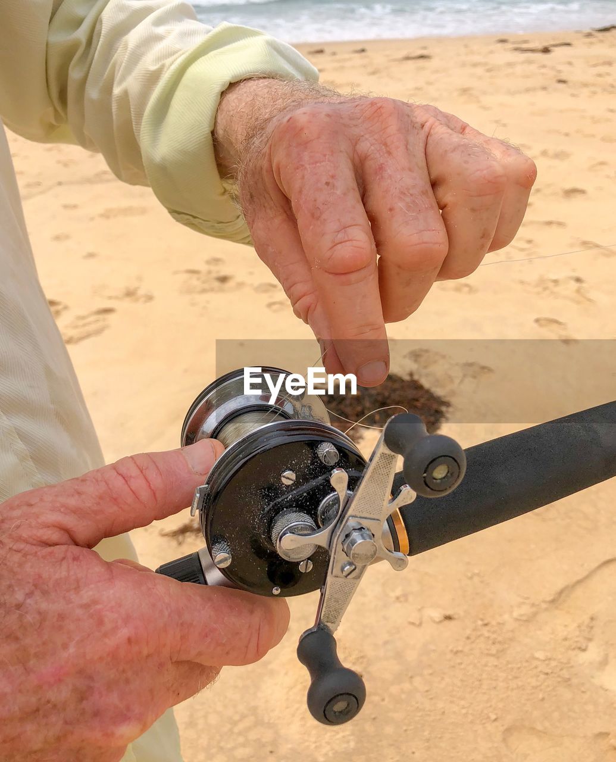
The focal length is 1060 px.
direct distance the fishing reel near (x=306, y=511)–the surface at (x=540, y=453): 9.1 centimeters
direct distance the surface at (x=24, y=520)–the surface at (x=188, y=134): 21.0 centimeters
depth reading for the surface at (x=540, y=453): 38.7 centimeters
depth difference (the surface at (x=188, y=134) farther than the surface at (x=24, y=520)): 13.7 centimeters
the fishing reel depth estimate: 36.0 centimeters
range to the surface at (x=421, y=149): 40.5 centimeters
